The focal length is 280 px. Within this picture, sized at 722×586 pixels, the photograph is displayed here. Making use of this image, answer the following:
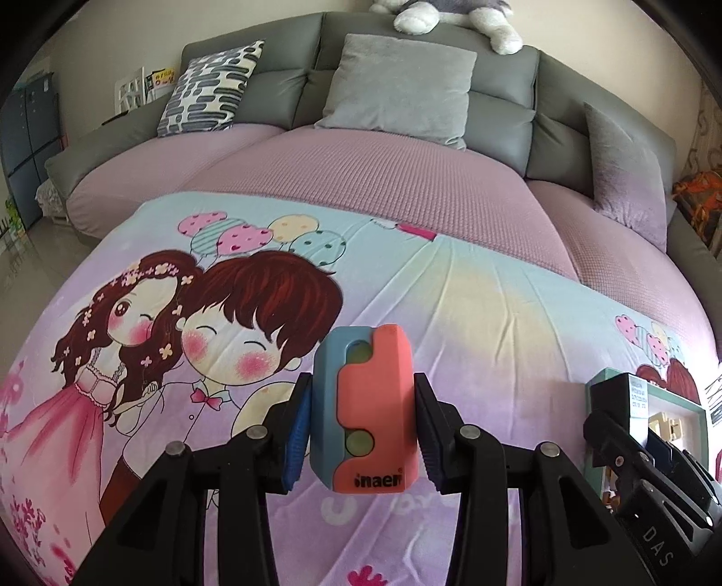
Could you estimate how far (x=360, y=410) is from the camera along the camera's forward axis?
96mm

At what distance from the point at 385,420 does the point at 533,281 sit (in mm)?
278

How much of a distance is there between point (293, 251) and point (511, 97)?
89.5 cm

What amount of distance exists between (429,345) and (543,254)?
0.938ft

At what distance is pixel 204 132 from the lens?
0.65 meters

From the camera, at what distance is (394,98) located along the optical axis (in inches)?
21.62

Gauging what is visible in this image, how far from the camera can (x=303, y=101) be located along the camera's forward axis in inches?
28.64

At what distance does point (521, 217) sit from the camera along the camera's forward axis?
40.0 cm

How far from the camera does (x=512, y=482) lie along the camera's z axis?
0.06 meters

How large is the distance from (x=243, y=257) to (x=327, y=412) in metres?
0.21

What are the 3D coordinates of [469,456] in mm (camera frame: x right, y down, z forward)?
(32, 43, 68)

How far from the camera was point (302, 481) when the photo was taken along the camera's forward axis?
14.5 cm

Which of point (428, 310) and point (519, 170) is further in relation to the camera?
point (519, 170)

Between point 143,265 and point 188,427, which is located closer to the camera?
point 188,427

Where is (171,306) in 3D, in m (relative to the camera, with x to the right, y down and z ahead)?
(-0.171, -0.004, 0.210)

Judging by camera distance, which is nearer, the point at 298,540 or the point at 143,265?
the point at 298,540

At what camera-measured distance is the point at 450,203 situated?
389mm

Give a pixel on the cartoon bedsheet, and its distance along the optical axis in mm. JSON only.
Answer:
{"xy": [474, 315], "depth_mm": 236}
